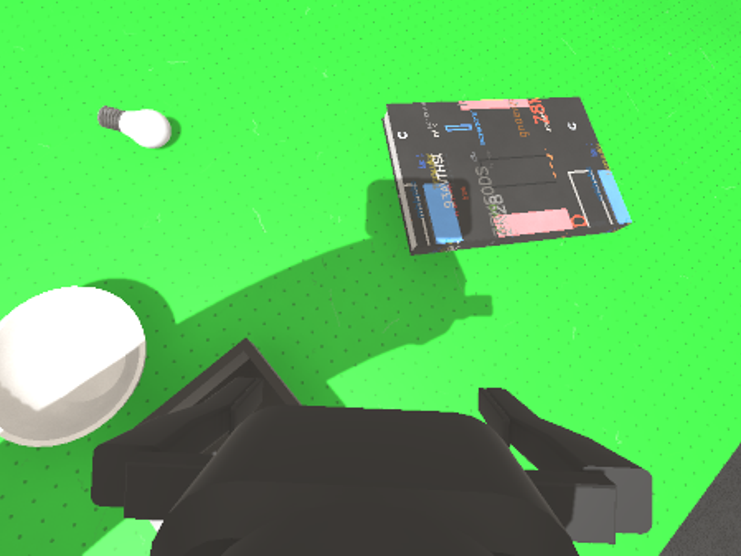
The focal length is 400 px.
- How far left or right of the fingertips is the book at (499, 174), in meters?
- 0.107 meters to the right
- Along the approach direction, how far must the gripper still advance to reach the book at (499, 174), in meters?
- 0.173 meters
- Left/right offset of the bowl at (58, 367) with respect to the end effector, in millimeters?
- 197 millimeters to the left
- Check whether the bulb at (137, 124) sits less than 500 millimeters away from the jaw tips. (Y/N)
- Y
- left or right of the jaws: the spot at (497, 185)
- right
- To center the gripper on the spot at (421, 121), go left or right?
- right
